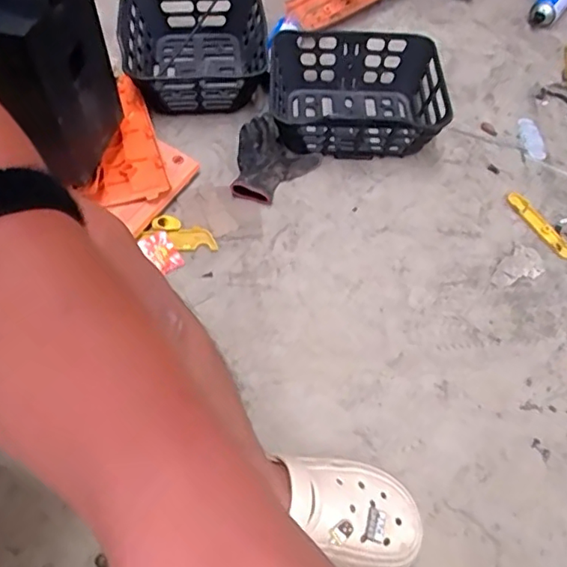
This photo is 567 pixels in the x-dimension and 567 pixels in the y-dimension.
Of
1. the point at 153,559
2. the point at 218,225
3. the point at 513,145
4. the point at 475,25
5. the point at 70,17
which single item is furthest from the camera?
the point at 475,25

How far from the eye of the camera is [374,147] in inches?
39.09

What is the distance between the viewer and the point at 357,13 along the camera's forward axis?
4.071 ft

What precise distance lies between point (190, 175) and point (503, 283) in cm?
55.6

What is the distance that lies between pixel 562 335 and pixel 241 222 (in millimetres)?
542

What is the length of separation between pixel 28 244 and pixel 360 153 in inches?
33.82

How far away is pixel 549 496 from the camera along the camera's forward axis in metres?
0.733

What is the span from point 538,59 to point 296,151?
59.4cm

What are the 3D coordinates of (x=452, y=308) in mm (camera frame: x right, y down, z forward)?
(268, 40, 873)

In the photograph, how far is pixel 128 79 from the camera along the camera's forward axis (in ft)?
3.264

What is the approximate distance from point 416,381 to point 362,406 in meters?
0.098

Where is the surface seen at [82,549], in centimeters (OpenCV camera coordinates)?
(-23.6, 31.3, 67.3)

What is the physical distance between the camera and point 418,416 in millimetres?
776

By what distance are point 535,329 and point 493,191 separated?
27.5cm

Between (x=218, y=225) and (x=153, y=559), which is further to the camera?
(x=218, y=225)

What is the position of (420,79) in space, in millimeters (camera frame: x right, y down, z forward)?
(259, -385, 1026)

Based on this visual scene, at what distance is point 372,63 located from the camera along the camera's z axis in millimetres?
1062

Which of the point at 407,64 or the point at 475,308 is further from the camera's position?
the point at 407,64

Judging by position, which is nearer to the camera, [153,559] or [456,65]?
[153,559]

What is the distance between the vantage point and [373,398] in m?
0.777

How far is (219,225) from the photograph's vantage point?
0.930 m

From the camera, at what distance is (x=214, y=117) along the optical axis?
40.94 inches

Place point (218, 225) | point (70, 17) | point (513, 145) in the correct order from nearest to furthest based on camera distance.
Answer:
point (70, 17), point (218, 225), point (513, 145)
